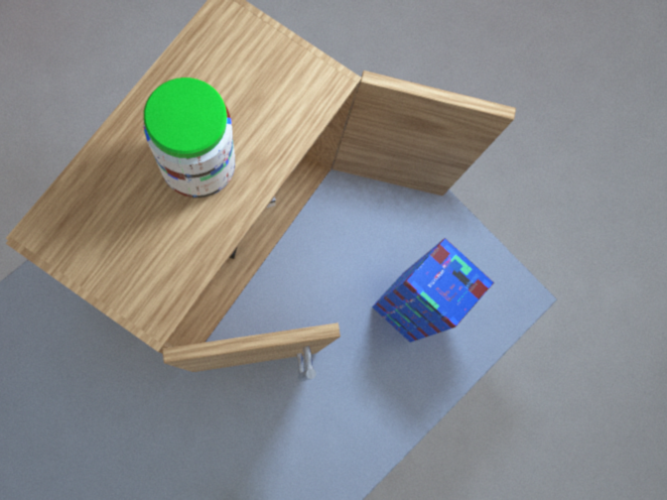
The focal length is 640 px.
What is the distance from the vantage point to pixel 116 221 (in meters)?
0.632

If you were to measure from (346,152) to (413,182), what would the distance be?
0.119 m

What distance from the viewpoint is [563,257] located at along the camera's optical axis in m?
1.678

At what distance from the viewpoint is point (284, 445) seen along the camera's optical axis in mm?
877

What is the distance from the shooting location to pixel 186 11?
5.614 feet

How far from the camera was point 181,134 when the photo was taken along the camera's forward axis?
1.742 ft

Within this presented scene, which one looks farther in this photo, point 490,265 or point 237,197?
point 490,265

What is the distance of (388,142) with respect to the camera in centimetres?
83.2

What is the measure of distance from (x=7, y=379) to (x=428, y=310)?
0.571 meters

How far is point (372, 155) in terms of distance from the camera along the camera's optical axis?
0.884 m

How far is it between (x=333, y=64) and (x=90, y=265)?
0.329 m

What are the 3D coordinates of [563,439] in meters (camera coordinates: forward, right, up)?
(1.576, 0.557, -0.461)

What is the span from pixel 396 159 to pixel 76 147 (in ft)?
3.391

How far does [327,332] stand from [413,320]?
0.219m

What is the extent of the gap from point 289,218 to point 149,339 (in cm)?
37.1

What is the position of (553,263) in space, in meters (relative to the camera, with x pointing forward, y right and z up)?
(1.671, 0.566, -0.034)

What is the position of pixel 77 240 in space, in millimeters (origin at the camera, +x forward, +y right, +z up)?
(624, -251, 9)

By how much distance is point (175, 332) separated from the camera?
886 millimetres

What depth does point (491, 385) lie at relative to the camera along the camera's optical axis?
1585 mm
